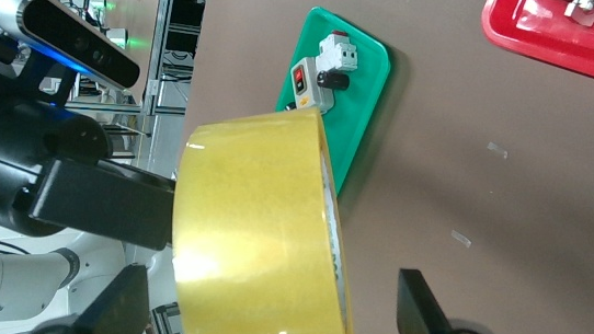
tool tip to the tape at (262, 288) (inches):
1.7
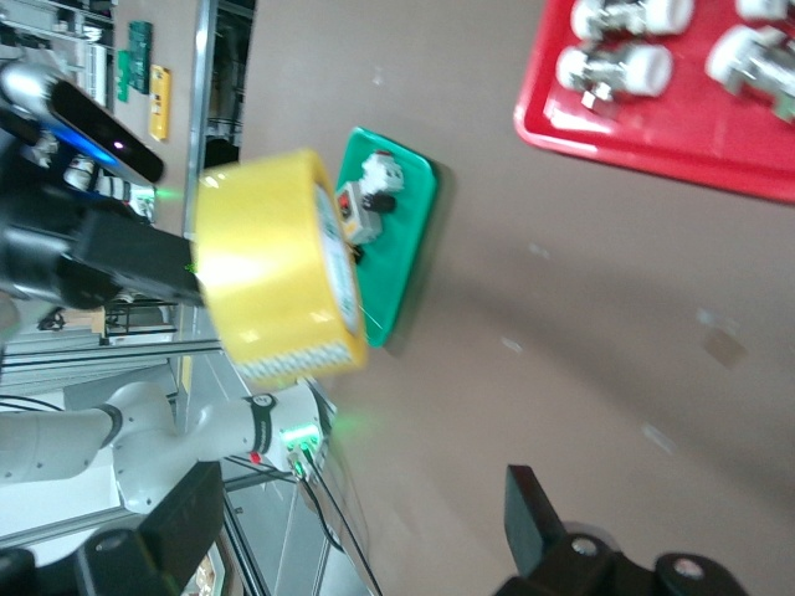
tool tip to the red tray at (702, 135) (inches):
17.4
